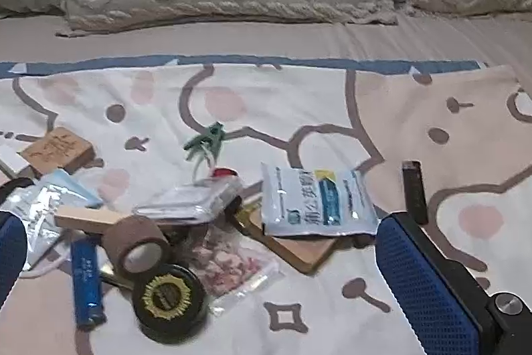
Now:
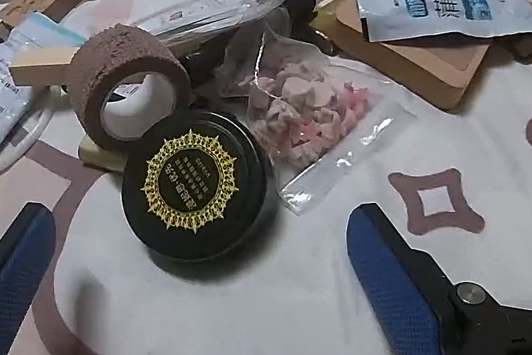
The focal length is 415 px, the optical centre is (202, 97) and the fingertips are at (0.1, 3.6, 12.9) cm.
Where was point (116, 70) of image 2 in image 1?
[137, 242]
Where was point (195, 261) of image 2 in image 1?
[166, 334]
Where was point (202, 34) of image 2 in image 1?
[177, 224]
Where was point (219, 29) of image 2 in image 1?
[186, 223]
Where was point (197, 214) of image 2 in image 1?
[170, 312]
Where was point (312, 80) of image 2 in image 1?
[231, 253]
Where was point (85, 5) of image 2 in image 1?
[93, 170]
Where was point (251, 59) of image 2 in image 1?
[201, 238]
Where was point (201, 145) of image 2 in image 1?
[174, 281]
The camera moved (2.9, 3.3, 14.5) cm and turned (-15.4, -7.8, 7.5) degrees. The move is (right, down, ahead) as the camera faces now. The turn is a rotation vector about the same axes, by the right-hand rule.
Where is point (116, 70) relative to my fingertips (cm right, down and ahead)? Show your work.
Same point in image 1: (137, 242)
Lens distortion: small
Corrected for the turn = (137, 242) rotated by (15.4, 7.8, -7.5) degrees = (207, 127)
Shift in x = 207 - 116 = 91 px
Pixels from centre = 207 - 202 = 5 px
Depth = (focal length × move right - pixels from centre × move ahead) / shift = (415 × 2.9 - 5 × 14.5) / 91 = (1203.5 - 72.5) / 91 = 1131 / 91 = 12.4 cm
Right of the camera = (x - centre x) × depth / focal length = (116 - 202) × 12.4 / 415 = -2.6 cm
Down from the camera = (y - centre y) × depth / focal length = (70 - 97) × 12.4 / 415 = -0.8 cm
From the fingertips = (right, down, depth) - fingertips = (-2.6, -0.8, 12.4) - (0.1, 3.6, 12.9) = (-2.7, -4.4, -0.5) cm
Between the fingers? no
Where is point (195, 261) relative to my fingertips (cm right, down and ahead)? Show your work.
Same point in image 1: (166, 334)
Lens distortion: too large to triangulate
Depth by eye ≈ 11.6 cm
Right of the camera ≈ -0.2 cm
Down from the camera ≈ 4.9 cm
From the fingertips = (right, down, depth) - fingertips = (-0.2, 4.9, 11.6) - (0.1, 3.6, 12.9) = (-0.3, 1.3, -1.3) cm
Between the fingers? yes
